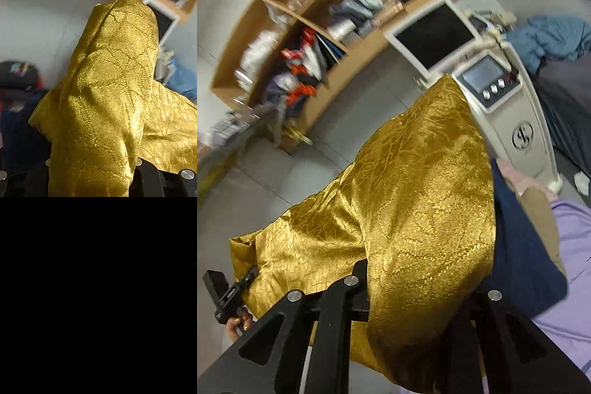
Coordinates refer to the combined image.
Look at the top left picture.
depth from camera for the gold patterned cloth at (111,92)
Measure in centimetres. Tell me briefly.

The depth of the gold patterned cloth at (111,92) is 7.8 cm.

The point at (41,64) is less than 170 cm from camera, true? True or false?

true

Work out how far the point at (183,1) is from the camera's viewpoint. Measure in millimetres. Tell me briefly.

The point at (183,1) lies at roughly 1118 mm from the camera.

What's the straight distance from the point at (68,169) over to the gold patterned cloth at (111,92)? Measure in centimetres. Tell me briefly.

Between the point at (68,169) and the gold patterned cloth at (111,92), the distance is 3.9 cm.

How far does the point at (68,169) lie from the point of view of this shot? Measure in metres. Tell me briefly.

The point at (68,169) sits 0.068 m from the camera.

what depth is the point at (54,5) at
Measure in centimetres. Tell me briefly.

From the lens, the point at (54,5) is about 100.2 cm away.

